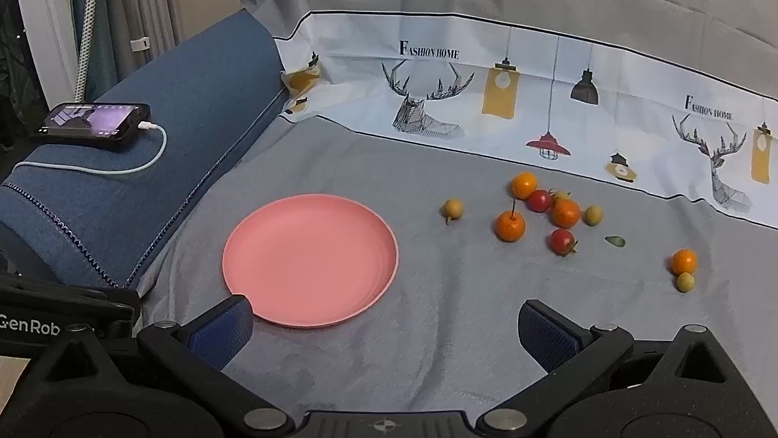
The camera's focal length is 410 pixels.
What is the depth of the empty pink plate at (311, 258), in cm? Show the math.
Real size: about 20.1 cm
Edge pixels: (221, 261), (398, 261)
Apparent size = 398 - 221 = 177 px
Depth = focal length * real size / apparent size = 410 * 20.1 / 177 = 46.6 cm
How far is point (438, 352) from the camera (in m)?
0.388
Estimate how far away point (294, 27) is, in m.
0.711
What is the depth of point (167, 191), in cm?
44.9
